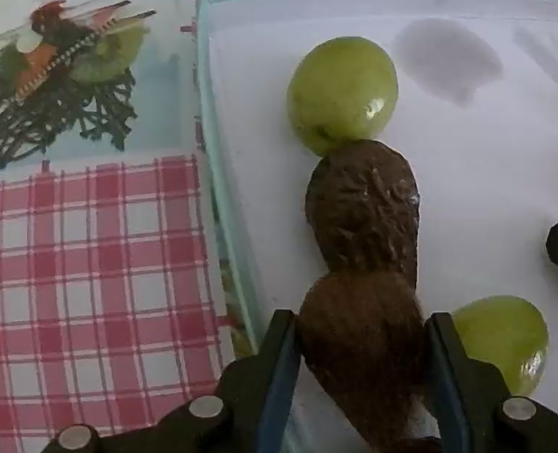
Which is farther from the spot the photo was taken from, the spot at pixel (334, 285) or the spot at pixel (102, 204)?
spot at pixel (102, 204)

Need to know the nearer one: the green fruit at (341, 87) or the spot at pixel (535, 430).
spot at pixel (535, 430)

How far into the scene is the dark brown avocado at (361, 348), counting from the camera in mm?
104

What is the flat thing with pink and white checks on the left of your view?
It looks like a tablecloth.

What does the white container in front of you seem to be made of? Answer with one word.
Plastic

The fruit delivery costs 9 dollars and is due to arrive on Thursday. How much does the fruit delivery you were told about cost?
9 dollars

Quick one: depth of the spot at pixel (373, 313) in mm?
105

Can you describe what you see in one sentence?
My gripper is around a dark brown, rounded item in a white container, with another wrinkled dark brown item and some green fruit nearby.

